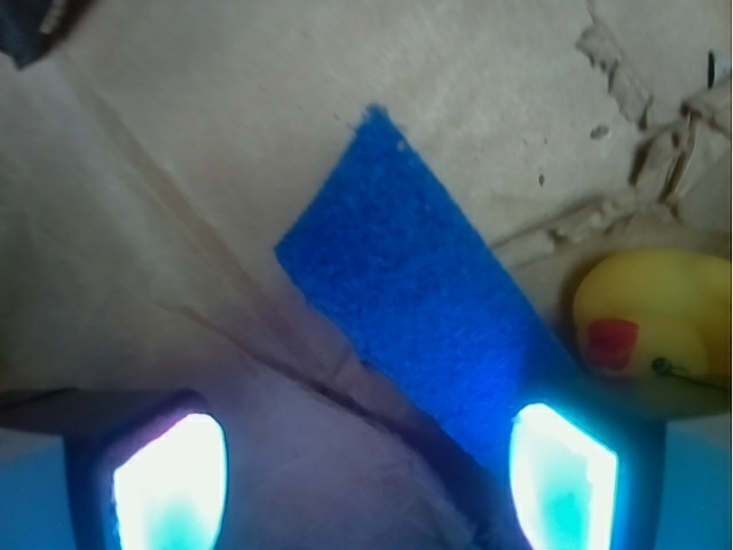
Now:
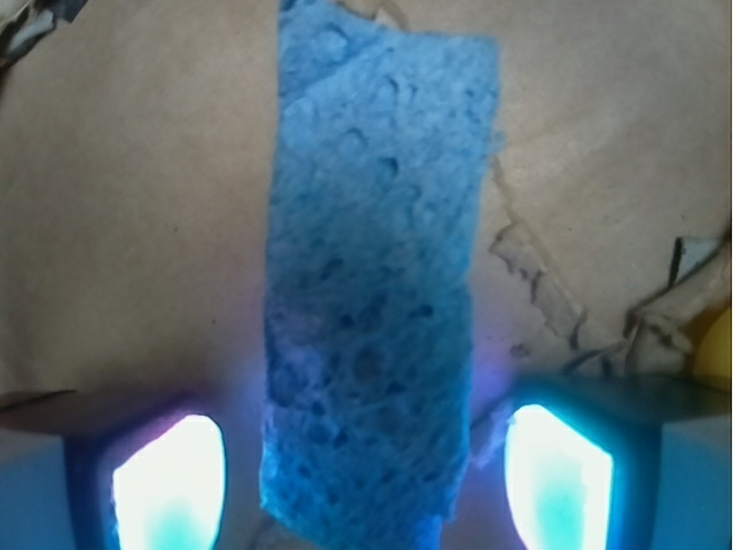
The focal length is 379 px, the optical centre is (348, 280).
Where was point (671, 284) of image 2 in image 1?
[710, 87]
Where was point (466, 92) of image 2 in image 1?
out of view
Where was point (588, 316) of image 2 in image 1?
[651, 104]
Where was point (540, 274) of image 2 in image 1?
[616, 64]
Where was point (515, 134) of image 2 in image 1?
out of view
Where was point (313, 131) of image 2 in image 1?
out of view
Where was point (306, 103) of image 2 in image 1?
out of view
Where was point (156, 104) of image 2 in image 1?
out of view
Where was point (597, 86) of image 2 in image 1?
out of view
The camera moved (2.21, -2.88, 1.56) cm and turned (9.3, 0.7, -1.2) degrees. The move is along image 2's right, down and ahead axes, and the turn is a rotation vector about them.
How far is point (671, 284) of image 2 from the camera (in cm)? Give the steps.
In image 1: (710, 87)
Lens distortion: too large to triangulate
Depth ≈ 5.9 cm
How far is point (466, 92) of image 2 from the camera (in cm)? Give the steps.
In image 1: out of view, so can't triangulate
Depth ≈ 5.9 cm
